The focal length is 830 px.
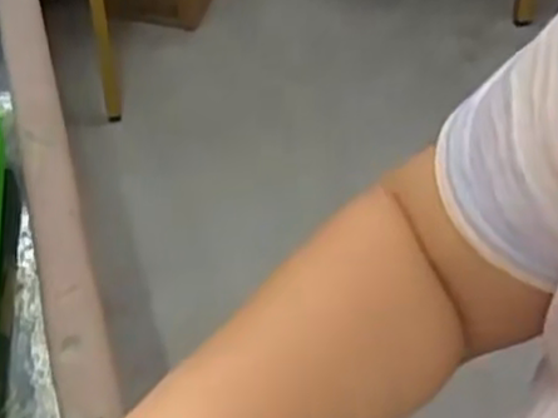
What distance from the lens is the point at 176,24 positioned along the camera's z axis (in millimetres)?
1914

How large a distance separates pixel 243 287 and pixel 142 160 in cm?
30.9

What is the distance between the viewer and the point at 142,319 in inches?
56.47

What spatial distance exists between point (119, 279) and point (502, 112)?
1183 millimetres

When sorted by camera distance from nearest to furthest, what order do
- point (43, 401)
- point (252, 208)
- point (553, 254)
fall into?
point (553, 254) → point (43, 401) → point (252, 208)

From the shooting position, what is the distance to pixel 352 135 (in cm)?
168.9

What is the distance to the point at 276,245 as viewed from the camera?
5.110ft

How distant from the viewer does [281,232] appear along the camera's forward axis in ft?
5.170

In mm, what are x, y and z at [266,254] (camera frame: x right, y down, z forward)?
(-27, 82, 1543)

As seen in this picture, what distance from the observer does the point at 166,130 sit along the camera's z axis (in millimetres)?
1646

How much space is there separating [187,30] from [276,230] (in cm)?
60.1

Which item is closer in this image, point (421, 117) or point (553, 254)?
point (553, 254)

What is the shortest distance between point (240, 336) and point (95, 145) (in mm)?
1314

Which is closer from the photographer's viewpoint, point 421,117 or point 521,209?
point 521,209

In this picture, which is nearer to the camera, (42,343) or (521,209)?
(521,209)

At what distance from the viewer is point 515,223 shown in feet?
1.050

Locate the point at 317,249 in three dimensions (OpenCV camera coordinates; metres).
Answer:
(0.016, 0.017, 0.373)

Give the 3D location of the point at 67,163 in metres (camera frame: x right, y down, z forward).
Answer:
(-0.123, -0.026, 0.473)

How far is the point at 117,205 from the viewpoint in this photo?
151.3 centimetres

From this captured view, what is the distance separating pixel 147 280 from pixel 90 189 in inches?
7.96

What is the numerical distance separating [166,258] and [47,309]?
1084 mm

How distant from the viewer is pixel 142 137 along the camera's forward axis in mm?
1636

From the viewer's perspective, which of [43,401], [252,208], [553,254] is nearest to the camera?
[553,254]
